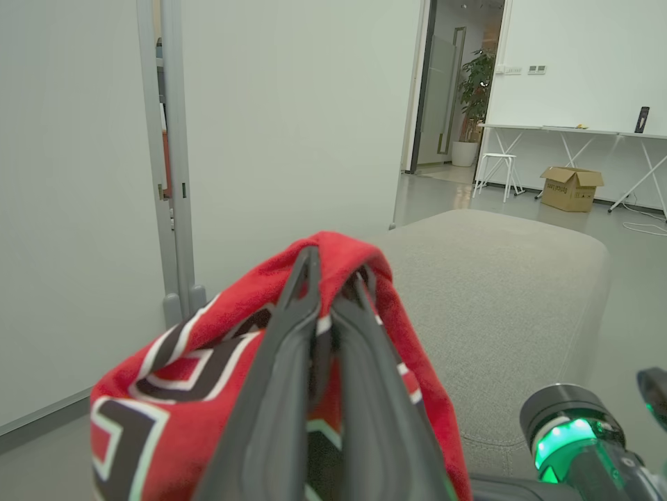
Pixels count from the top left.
The camera sees the seat located at x=494, y=292 at a depth of 0.65 metres.
How much farther the surface at x=654, y=171 is than the surface at x=193, y=238 from the camera: 2.11 metres.
The cardboard box located at x=570, y=188 lies at roughly 2.95 metres from the camera.
The camera's distance to the surface at x=638, y=130 comes out to 2.95 metres.
The surface at x=573, y=177 sits 2.90 metres from the camera.
The surface at x=21, y=161 appears at a camera distance of 0.52 metres.
